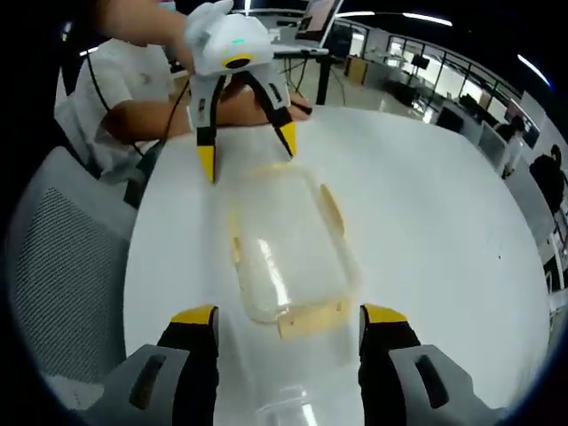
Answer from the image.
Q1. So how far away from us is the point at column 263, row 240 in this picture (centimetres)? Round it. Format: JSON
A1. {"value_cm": 19}

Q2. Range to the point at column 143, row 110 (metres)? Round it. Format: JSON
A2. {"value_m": 0.27}

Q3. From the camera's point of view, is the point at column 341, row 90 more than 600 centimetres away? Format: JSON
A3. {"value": false}

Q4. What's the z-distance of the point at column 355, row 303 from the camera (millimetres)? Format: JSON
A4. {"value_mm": 157}

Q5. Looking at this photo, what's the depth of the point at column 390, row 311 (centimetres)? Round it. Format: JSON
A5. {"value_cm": 9}

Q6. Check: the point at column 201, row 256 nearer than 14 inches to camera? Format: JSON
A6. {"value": true}

